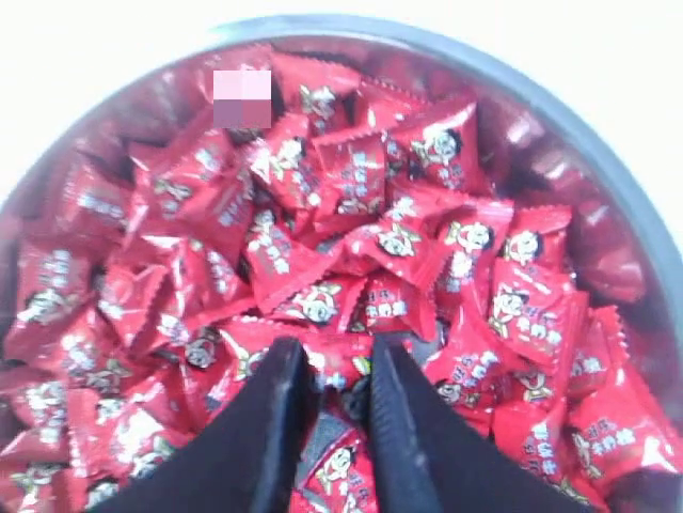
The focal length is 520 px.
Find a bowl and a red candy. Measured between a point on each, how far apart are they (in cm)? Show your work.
Bowl: at (539, 152), depth: about 17.5 cm
Red candy: at (537, 237), depth: about 17.5 cm
Difference in the image plane: about 2.8 cm
Depth difference = 17.5 - 17.5 = 0.0 cm
Total distance = sqrt(difference in the image plane^2 + depth difference^2) = sqrt(2.8^2 + 0.0^2) = 2.8 cm
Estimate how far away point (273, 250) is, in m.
0.185
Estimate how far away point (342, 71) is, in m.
0.185
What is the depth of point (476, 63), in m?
0.171
